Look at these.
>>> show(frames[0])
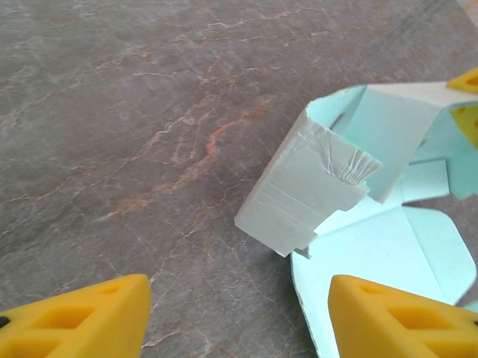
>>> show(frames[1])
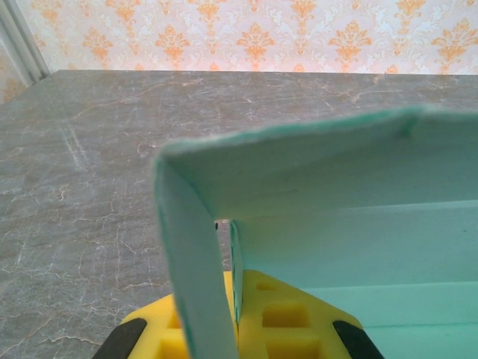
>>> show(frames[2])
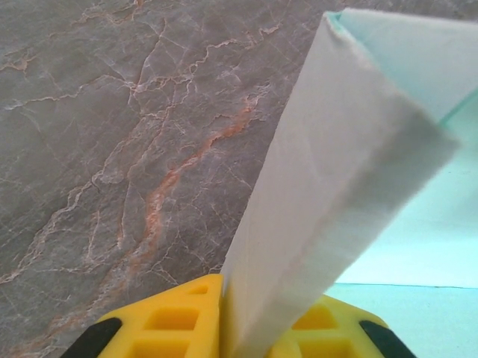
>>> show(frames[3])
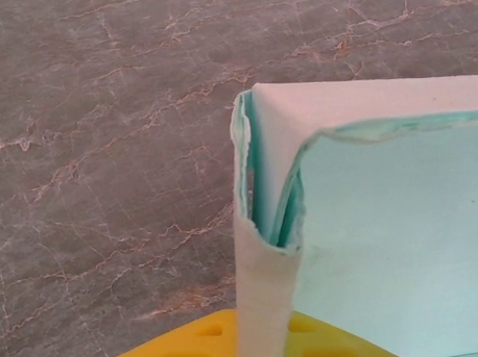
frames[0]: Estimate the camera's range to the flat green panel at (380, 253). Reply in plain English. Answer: Maybe 257 mm.
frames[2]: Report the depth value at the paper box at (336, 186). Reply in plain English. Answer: It's 40 mm away.
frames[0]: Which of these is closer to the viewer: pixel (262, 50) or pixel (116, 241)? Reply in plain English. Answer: Pixel (116, 241) is closest.
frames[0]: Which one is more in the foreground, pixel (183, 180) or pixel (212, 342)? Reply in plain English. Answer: That's pixel (212, 342).
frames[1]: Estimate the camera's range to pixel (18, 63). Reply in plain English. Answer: About 537 mm from the camera.
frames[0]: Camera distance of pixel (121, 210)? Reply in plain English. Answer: The depth is 189 mm.
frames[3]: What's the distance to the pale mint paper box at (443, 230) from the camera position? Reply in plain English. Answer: 97 mm, roughly.
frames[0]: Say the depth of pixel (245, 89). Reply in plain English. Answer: Around 273 mm.
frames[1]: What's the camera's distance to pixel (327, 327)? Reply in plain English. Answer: I'd estimate 61 mm.
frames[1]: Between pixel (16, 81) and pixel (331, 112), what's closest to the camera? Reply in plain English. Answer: That would be pixel (331, 112).
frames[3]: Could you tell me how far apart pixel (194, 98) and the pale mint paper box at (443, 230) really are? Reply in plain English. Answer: roughly 170 mm
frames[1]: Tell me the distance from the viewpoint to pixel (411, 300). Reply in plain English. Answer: Depth: 156 mm.
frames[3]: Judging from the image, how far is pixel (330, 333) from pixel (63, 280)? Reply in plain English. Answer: Looks like 148 mm.
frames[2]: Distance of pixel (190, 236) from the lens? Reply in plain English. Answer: 137 mm or so.
